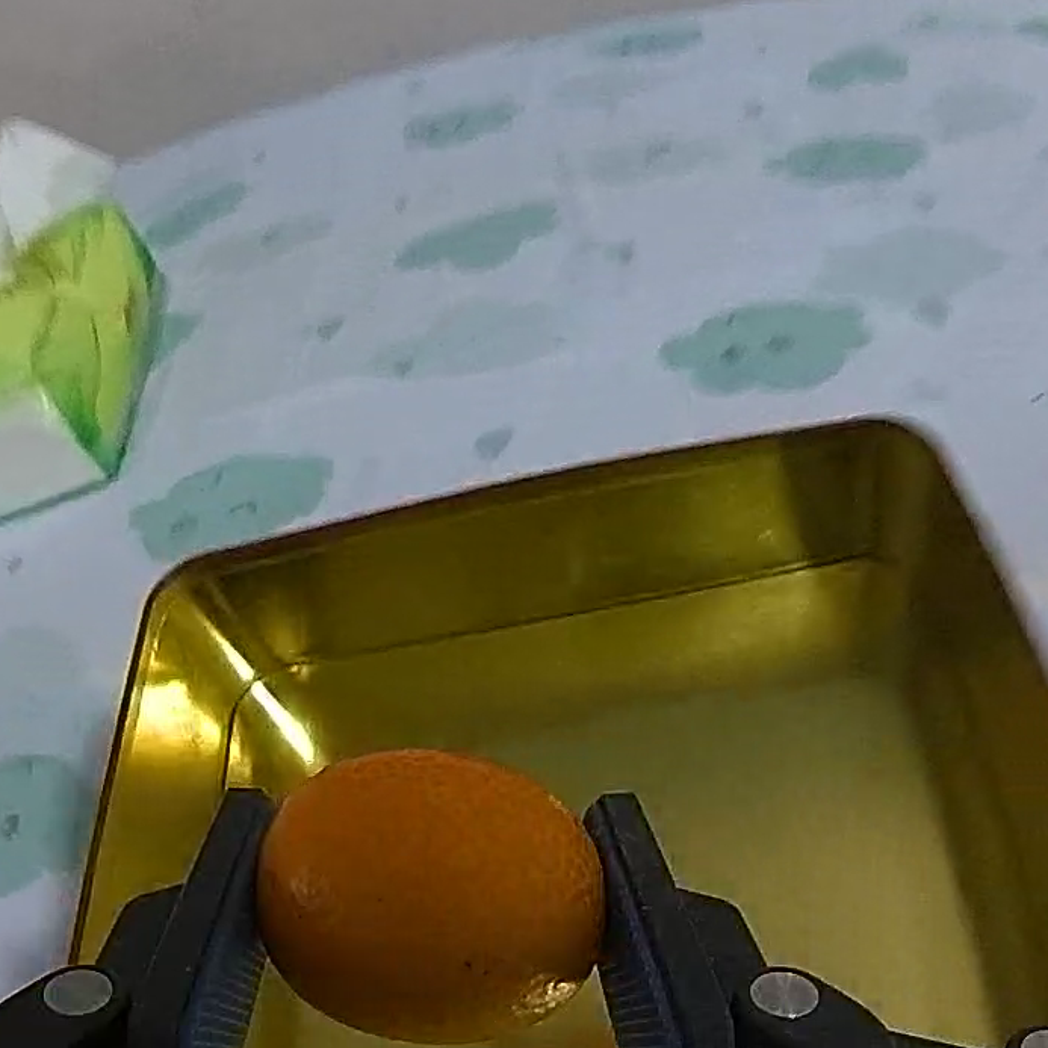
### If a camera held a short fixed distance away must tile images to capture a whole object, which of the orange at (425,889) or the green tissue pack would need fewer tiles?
The orange.

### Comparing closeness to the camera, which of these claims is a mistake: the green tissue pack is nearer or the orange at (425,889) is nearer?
The green tissue pack is nearer.

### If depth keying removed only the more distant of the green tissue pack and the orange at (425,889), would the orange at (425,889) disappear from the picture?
No.

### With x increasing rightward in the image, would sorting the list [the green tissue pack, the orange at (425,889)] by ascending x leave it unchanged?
Yes.

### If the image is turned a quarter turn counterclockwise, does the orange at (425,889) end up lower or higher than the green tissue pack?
Higher.

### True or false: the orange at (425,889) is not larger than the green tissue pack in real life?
True.

